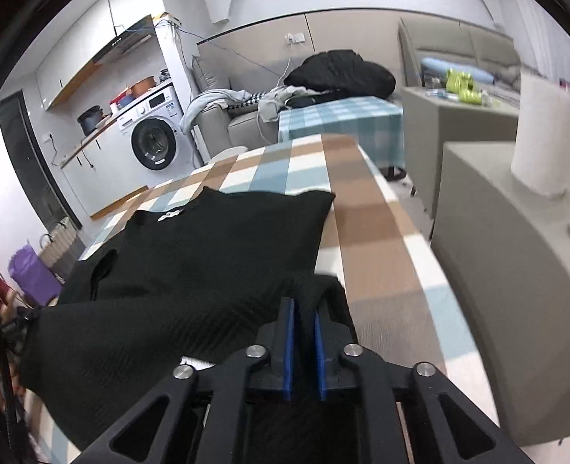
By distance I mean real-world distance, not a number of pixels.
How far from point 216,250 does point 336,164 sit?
26.0 centimetres

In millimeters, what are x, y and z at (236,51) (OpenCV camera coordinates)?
(-621, -2175, 2181)

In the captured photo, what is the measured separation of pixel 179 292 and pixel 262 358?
200mm

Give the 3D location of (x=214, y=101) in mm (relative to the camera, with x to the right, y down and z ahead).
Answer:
(-606, -1111, 1722)

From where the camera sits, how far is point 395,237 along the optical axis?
234 millimetres

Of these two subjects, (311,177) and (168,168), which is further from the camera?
(168,168)

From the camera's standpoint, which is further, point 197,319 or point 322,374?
point 197,319

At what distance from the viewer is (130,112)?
1.862 meters

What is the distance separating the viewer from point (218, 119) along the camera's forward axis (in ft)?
5.807

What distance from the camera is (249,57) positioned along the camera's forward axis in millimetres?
2247

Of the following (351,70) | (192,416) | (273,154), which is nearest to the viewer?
(192,416)

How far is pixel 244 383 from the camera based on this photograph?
60 mm

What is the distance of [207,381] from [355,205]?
0.273 m

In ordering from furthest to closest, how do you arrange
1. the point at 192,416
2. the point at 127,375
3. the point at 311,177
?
the point at 311,177 → the point at 127,375 → the point at 192,416

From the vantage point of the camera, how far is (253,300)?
19.5 cm

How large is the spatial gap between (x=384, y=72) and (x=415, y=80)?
140.7 centimetres

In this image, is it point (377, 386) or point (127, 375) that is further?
point (127, 375)

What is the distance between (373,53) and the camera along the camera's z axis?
2303mm

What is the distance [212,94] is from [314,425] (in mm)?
2172

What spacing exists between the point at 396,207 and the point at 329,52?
2.308 m

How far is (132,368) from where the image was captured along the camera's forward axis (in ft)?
0.557

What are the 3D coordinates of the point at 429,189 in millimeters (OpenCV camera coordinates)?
(483, -151, 681)

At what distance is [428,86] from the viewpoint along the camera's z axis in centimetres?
77.6
